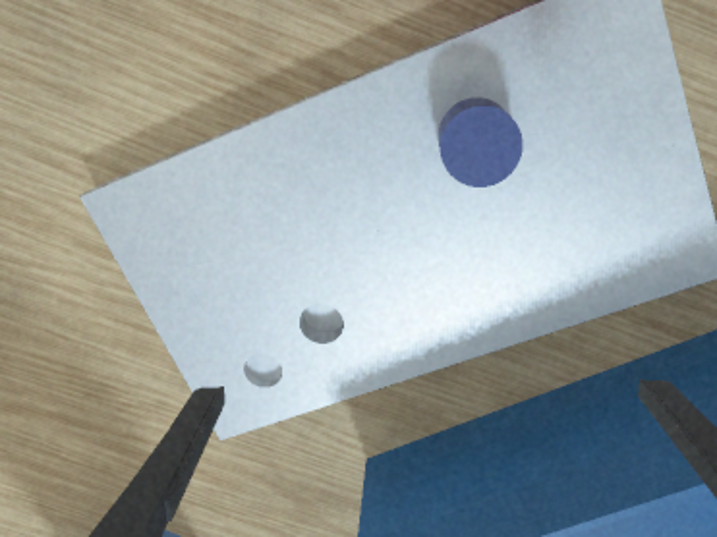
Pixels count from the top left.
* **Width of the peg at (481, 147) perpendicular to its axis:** 0.024m
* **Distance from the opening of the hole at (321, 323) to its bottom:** 0.009m
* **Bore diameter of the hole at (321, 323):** 0.017m
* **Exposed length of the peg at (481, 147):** 0.020m
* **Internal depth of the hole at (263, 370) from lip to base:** 0.005m
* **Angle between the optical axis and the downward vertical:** 22 deg
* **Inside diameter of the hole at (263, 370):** 0.015m
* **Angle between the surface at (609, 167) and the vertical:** 90 deg
